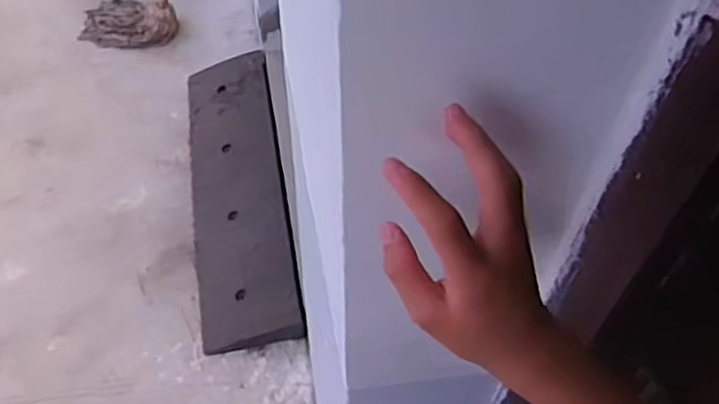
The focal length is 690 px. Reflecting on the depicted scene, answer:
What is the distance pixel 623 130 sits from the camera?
413 mm

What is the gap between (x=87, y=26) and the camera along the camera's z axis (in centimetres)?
236.4

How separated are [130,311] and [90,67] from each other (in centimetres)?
93.1

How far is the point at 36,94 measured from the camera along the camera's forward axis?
2.194 m

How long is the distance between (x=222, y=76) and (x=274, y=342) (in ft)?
2.967

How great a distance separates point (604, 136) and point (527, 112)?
8.6 centimetres

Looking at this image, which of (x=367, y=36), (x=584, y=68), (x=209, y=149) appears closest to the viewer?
(x=584, y=68)

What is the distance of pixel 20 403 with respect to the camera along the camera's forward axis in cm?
163.3

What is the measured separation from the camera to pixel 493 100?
54.1 centimetres

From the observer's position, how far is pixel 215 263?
6.040 feet

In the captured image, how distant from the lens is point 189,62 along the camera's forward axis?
7.502 feet

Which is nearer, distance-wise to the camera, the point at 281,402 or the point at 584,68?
the point at 584,68

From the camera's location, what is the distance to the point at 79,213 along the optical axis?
1.988 m

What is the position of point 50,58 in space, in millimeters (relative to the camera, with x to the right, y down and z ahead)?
(-1021, -476, 2295)

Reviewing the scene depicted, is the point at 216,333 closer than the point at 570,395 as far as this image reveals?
No

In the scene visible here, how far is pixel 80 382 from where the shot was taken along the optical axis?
166.2cm

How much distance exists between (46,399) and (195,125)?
0.884 m

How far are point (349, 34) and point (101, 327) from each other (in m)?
1.365

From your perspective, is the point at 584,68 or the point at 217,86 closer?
the point at 584,68

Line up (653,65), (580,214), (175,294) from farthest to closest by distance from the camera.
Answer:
(175,294)
(580,214)
(653,65)

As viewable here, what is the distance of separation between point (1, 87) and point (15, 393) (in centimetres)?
104.1

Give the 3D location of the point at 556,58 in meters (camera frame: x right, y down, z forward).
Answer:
(0.133, -0.097, 0.468)

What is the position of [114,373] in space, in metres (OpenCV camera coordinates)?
(-0.589, 0.412, 1.671)
